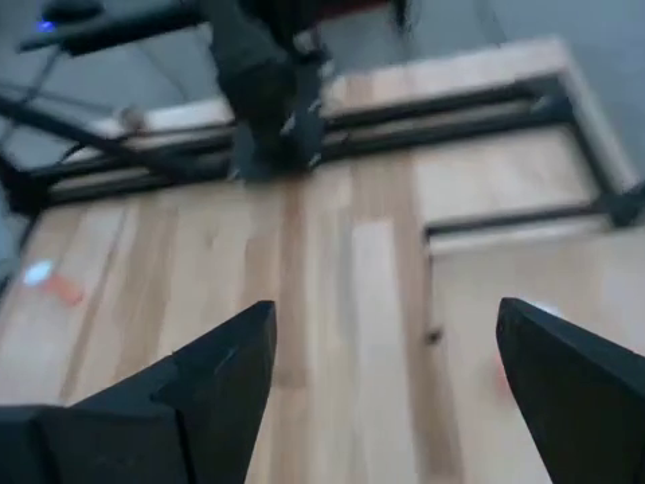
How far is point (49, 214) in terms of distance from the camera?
2.124ft

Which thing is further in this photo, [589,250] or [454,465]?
[454,465]

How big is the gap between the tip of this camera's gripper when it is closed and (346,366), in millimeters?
325

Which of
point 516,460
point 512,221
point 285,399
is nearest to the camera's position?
point 516,460

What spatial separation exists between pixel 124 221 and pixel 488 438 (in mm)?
538

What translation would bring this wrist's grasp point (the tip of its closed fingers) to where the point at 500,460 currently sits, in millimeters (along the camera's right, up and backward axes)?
(75, -94, -109)

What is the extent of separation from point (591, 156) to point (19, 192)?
736 millimetres

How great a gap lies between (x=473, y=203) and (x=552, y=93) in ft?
0.61

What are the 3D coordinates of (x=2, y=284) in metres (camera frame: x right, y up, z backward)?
(-0.418, -0.055, -0.587)

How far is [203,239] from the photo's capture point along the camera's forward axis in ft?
1.81

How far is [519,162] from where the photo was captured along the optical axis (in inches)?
19.94

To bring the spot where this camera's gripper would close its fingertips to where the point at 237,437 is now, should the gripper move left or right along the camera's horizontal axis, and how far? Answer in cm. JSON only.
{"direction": "left", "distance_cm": 3.2}

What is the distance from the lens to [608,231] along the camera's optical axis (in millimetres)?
277

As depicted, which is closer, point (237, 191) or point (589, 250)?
point (589, 250)

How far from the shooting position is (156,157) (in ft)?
1.91

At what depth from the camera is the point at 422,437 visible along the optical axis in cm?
36.6

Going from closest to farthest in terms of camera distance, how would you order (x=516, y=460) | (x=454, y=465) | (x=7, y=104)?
(x=516, y=460) < (x=454, y=465) < (x=7, y=104)

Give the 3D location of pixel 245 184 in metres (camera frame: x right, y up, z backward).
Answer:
(-0.102, 0.077, -0.590)

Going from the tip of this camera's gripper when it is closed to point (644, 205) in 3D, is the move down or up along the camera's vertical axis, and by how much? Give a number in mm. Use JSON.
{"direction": "up", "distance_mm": 41}

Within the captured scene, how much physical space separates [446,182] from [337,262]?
165mm

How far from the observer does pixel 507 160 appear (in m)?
0.51

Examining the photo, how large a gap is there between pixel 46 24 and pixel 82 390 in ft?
2.42

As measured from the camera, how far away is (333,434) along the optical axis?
1.260 feet

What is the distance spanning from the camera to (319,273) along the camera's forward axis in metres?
0.48

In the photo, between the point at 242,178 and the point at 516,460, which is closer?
the point at 516,460

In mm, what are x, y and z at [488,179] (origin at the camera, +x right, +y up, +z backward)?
(197, 74, -503)

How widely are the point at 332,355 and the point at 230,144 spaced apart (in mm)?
345
